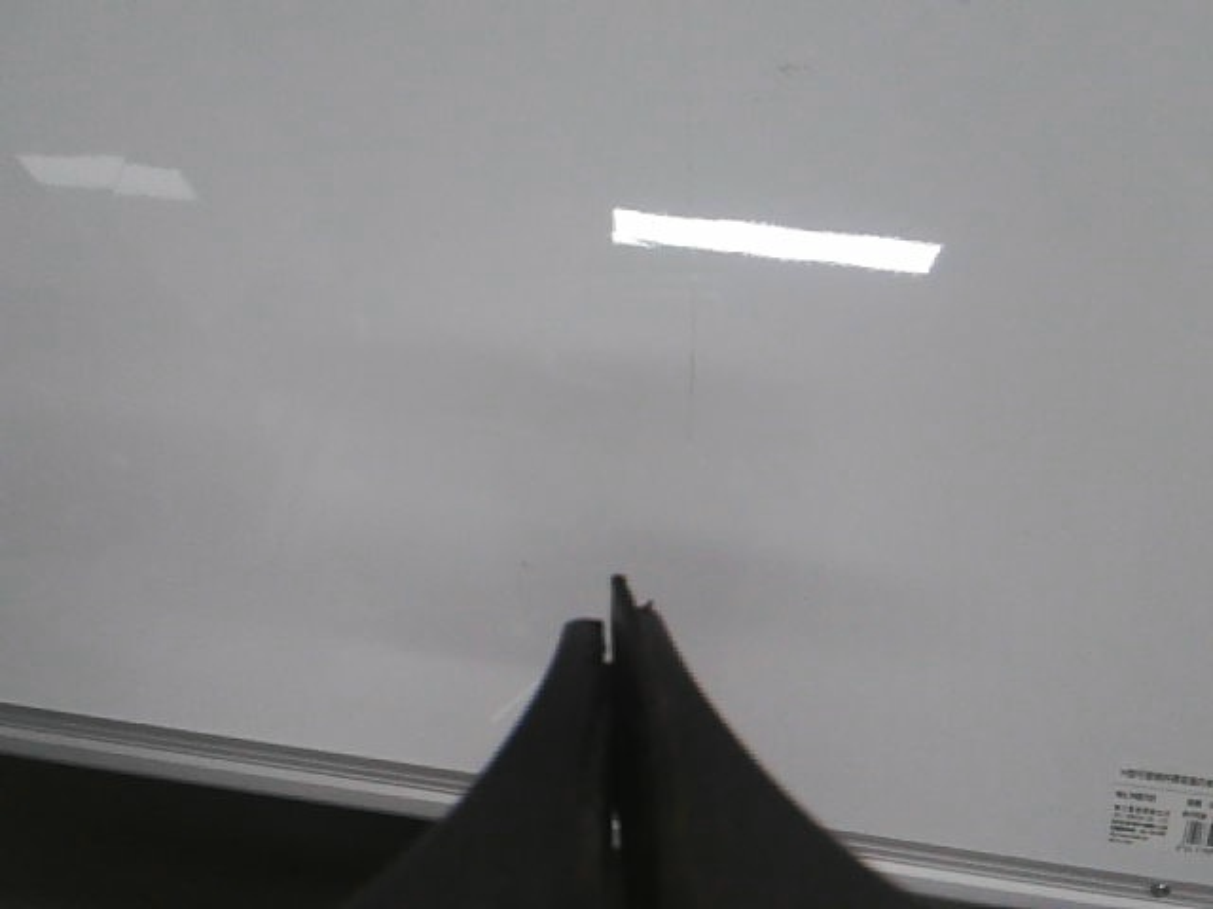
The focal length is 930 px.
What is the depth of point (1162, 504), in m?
0.311
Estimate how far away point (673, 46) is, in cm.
29.8
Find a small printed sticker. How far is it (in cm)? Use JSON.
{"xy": [1160, 803], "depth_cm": 33.0}
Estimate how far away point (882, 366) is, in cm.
30.9
